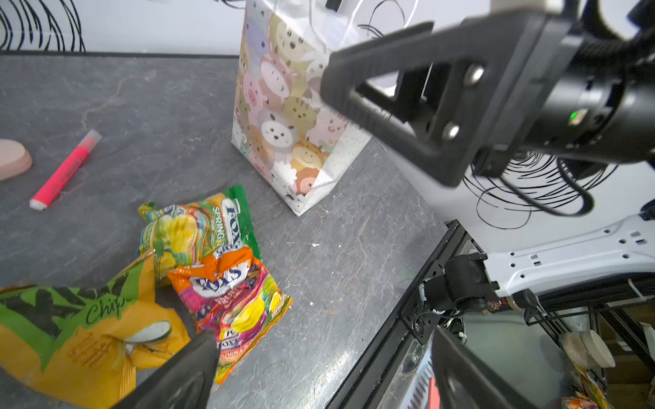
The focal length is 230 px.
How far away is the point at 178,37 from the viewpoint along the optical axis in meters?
0.543

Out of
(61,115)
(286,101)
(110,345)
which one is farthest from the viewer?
(61,115)

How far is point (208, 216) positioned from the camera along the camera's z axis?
31.8cm

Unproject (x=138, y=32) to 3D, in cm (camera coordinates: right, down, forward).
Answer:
(-40.0, -35.0, 48.8)

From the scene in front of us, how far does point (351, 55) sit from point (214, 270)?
30.2cm

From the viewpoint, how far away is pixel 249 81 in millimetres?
340

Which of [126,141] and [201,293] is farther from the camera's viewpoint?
[126,141]

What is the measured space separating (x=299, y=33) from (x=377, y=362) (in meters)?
0.466

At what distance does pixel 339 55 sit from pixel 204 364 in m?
0.134

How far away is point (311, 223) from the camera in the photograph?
0.470 m

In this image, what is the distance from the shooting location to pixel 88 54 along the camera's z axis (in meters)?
0.435

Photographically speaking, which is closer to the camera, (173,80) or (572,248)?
(572,248)

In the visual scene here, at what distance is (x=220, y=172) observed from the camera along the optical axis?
43.4 centimetres

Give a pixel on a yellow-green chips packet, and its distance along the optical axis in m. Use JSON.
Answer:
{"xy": [88, 337], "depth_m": 0.202}

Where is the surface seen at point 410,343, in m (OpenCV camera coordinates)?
(0.161, 0.241, 0.431)

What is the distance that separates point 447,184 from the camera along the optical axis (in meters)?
0.113

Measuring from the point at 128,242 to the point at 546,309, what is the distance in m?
0.955

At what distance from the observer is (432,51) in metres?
0.091
